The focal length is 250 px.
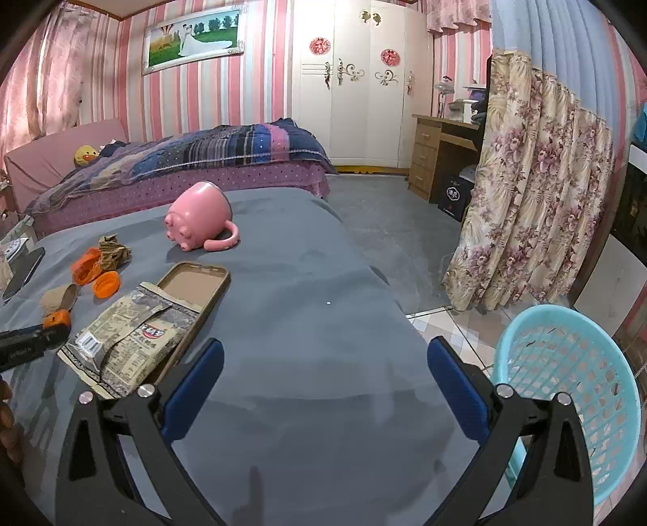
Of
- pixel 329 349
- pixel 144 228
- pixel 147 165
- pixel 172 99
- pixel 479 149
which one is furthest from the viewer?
pixel 172 99

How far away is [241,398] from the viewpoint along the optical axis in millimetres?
143

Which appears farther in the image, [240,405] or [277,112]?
[277,112]

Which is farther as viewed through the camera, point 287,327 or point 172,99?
point 172,99

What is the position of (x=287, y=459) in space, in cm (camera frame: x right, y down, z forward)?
(-2.1, 11.3, 11.2)

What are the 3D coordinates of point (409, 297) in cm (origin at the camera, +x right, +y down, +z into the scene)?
(34.9, 12.9, 97.3)

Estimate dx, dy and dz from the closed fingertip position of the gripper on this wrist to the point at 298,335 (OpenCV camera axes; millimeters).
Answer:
(-22, 18, 62)

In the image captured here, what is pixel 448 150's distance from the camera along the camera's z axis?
165.2cm

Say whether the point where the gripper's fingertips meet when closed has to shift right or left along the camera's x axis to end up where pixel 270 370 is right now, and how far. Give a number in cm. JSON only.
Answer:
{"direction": "left", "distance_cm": 3.9}

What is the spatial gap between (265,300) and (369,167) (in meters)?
2.65

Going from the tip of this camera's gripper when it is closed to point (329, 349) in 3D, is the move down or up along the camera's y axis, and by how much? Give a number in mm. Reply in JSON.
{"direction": "down", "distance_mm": 27}

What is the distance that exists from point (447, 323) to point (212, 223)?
2.870 ft

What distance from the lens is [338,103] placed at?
211.1cm

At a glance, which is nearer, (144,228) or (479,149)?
(144,228)

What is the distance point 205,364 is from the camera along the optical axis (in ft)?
0.29

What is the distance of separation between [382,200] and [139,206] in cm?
168.4

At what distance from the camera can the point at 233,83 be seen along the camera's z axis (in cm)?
220.8

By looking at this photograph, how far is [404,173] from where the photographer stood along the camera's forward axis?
2.67 m

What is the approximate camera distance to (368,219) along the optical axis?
5.193 feet

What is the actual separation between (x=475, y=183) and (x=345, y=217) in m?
0.99

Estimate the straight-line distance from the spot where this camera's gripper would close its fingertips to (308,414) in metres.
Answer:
0.06

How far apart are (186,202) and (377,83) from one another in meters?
2.63

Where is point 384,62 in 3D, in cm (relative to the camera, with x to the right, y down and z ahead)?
(63.2, -211.6, 190.0)

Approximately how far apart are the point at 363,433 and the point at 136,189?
1.37 meters

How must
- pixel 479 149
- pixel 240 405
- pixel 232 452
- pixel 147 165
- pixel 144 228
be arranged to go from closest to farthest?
pixel 232 452 < pixel 240 405 < pixel 144 228 < pixel 147 165 < pixel 479 149

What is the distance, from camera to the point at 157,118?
2173 millimetres

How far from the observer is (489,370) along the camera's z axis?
0.66 metres
